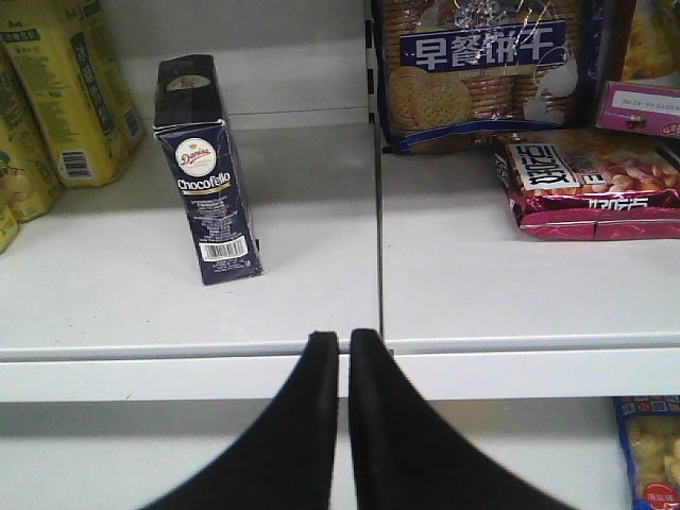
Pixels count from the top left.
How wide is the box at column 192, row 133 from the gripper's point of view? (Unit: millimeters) Approximately 41 mm.
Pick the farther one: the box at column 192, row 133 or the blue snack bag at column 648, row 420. The blue snack bag.
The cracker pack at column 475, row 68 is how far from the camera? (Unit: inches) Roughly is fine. Approximately 18 in.
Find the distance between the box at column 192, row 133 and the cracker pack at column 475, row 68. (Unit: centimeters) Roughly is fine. Approximately 27 cm.
